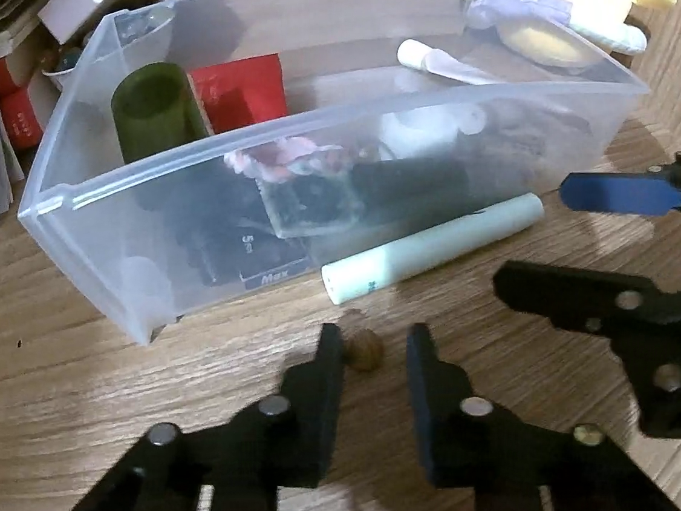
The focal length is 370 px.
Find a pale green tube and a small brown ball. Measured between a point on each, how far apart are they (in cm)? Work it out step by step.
Pale green tube: pixel (431, 244), depth ≈ 14.4 cm
Small brown ball: pixel (364, 353), depth ≈ 12.7 cm
Offset in the image plane ≈ 4.6 cm
Depth offset = 14.4 − 12.7 = 1.7 cm
Straight-line distance = √(offset in the image plane² + depth offset²) = √(4.6² + 1.7²) = 4.9 cm
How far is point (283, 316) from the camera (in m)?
0.135
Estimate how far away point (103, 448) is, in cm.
9.2
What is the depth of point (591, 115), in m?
0.142
